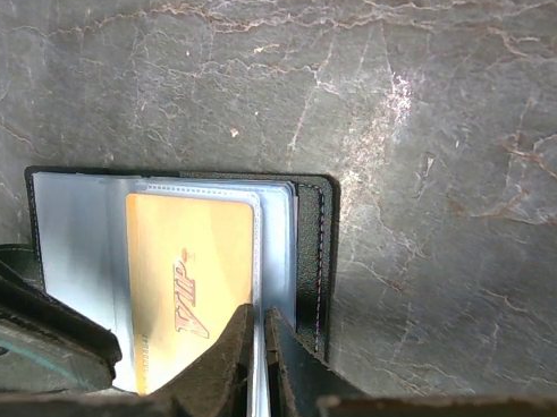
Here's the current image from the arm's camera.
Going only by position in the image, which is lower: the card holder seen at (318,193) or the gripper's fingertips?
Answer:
the gripper's fingertips
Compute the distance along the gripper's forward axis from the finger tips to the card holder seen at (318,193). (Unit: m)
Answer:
approx. 0.024 metres
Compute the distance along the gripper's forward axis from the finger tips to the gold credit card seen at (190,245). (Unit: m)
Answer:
approx. 0.026 metres
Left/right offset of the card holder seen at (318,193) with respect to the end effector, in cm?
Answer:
right: 1.9 centimetres
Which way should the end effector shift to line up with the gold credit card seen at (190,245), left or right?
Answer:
left
